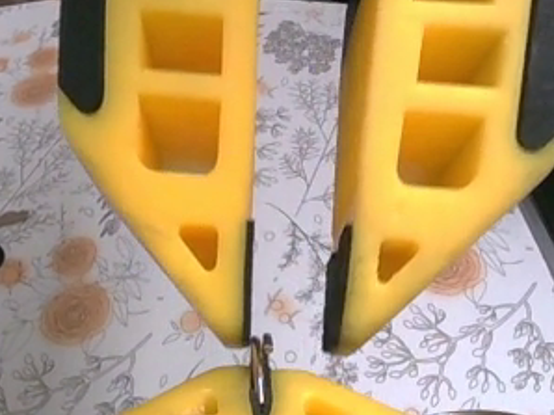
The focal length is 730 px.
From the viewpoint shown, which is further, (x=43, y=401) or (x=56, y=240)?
(x=56, y=240)

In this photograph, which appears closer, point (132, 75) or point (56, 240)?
point (132, 75)

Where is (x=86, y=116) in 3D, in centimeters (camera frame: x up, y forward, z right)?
(1.2, 9.1, -2.4)

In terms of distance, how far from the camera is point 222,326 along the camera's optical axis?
3.72 inches

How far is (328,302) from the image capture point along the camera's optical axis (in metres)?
0.098

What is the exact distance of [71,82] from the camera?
0.299ft

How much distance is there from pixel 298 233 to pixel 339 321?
328mm

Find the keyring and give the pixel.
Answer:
[259,365]

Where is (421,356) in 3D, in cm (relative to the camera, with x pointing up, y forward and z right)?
(-7.2, 36.4, 7.0)

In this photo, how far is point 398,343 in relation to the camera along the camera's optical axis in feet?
1.213

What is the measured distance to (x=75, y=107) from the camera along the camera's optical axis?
0.300ft

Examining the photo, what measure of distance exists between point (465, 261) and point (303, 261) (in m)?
0.087

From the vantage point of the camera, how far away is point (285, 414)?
0.080 m

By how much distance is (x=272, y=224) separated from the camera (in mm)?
429

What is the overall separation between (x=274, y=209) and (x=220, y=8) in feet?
1.139

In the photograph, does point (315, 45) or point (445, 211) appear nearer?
point (445, 211)

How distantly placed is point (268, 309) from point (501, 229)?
137 mm

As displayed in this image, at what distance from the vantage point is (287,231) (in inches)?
16.73
